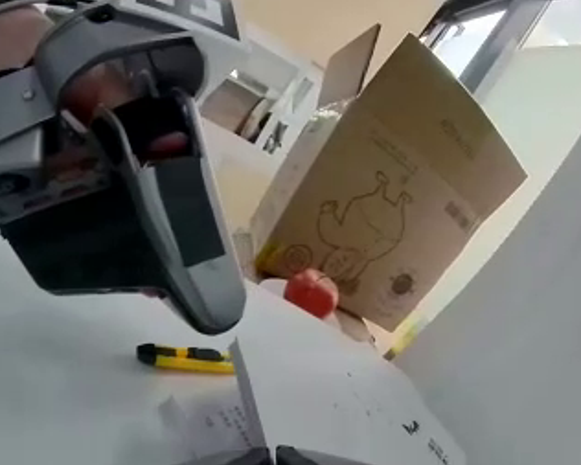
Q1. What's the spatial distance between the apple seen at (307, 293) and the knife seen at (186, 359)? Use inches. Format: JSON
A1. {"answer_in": 9.5}

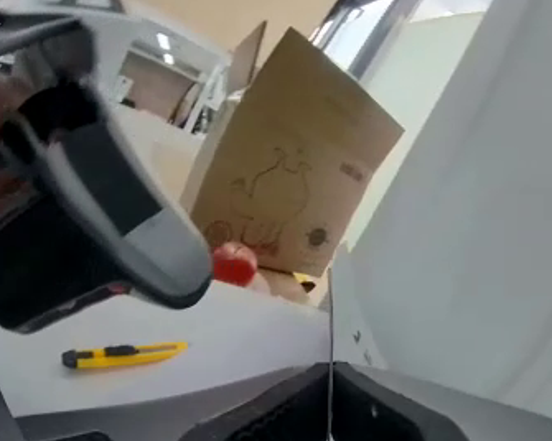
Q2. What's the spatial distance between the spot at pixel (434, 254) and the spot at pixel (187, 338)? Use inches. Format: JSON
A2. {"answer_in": 13.9}

